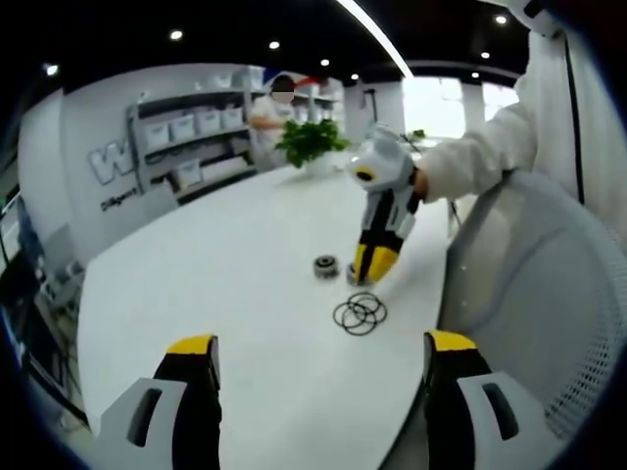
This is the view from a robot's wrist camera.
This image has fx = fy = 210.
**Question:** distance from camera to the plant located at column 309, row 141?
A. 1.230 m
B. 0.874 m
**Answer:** B

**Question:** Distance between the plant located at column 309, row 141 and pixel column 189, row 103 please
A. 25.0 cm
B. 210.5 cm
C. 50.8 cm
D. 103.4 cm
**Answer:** B

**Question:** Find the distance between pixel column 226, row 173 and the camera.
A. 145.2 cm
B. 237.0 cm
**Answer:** B

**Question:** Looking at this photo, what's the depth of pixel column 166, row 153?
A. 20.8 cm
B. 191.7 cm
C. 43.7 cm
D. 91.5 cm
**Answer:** B

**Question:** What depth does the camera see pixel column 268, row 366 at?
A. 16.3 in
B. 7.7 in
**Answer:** B

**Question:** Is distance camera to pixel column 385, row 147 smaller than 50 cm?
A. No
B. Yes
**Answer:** B

